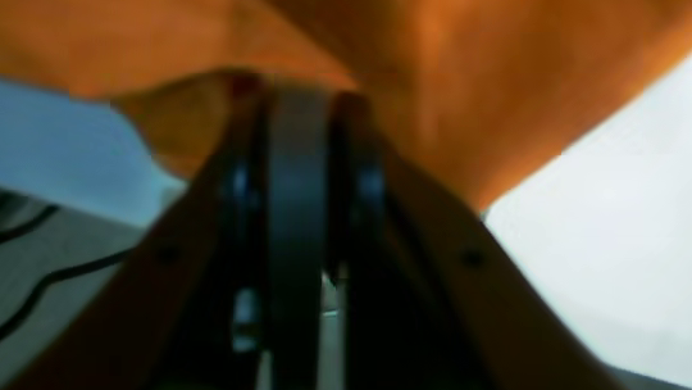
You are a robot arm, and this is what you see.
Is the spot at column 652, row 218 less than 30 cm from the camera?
Yes.
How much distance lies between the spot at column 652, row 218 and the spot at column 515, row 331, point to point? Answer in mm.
Roughly 99 mm.
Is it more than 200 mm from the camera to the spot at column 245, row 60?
No.
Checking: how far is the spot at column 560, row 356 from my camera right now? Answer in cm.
Looks like 6.9 cm.
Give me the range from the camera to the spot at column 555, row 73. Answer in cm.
It's 14.6 cm away.
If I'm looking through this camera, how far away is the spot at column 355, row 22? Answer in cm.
About 14.3 cm from the camera.
